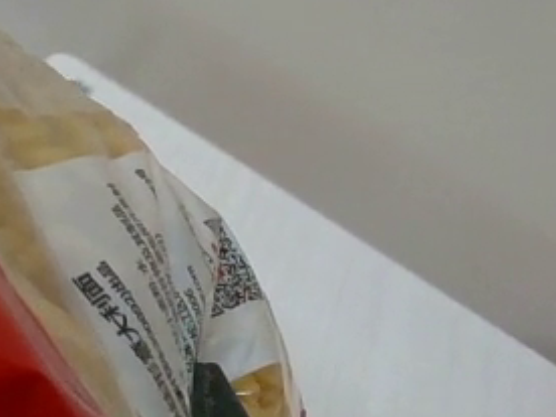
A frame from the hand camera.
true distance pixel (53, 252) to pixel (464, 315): 0.35 m
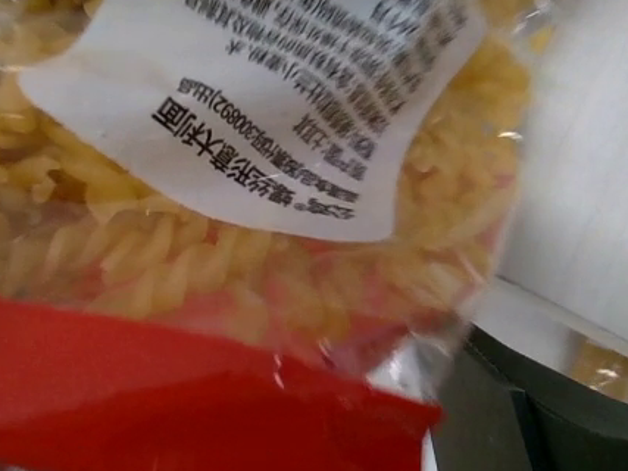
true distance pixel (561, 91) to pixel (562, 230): 0.03 m
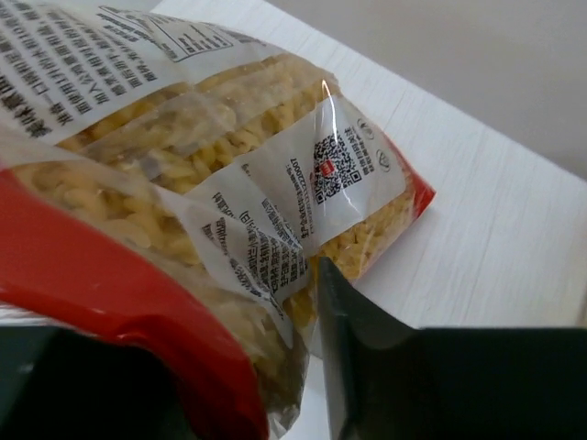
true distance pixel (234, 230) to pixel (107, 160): 0.04 m
